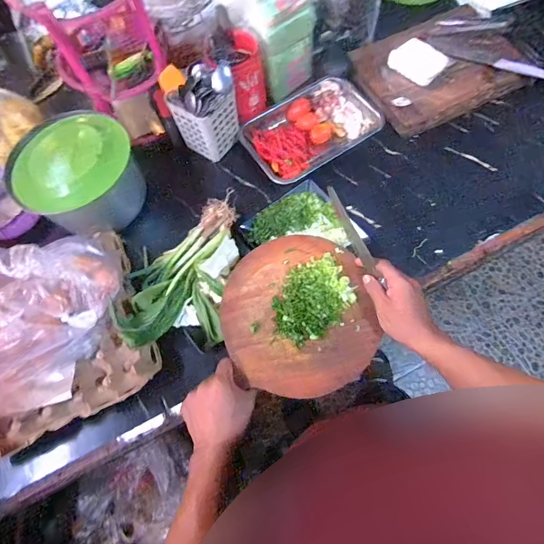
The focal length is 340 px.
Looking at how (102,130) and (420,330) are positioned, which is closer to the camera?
(420,330)

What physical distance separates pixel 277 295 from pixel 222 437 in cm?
22.5

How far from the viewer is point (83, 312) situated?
0.528 m

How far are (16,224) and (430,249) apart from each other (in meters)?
0.842

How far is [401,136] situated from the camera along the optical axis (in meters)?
0.776

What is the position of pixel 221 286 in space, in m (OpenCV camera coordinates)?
(-0.090, 0.026, 0.596)

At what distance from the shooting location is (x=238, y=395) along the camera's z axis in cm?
50.3

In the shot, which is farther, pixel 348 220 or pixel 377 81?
pixel 377 81

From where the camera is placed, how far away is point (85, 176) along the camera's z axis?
63.1 cm

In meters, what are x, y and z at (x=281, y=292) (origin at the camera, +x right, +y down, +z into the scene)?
(0.015, 0.034, 0.557)

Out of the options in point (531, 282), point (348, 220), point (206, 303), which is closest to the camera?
point (206, 303)

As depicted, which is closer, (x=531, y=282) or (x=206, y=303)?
(x=206, y=303)

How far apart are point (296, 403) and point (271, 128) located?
0.591 metres

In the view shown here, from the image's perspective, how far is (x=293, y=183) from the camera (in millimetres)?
713

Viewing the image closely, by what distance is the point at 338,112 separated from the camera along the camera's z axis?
787mm

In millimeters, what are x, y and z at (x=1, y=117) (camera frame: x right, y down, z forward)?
(-612, -350, 761)

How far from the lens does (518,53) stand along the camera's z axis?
0.815 m

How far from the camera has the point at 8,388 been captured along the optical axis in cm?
51.8

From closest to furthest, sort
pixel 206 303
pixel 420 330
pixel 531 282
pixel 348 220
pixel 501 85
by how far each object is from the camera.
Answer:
pixel 420 330 → pixel 206 303 → pixel 348 220 → pixel 501 85 → pixel 531 282

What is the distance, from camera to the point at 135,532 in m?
0.783

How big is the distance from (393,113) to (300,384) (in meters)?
0.643

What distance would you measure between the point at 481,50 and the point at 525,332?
1118 millimetres

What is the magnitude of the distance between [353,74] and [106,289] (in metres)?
0.737
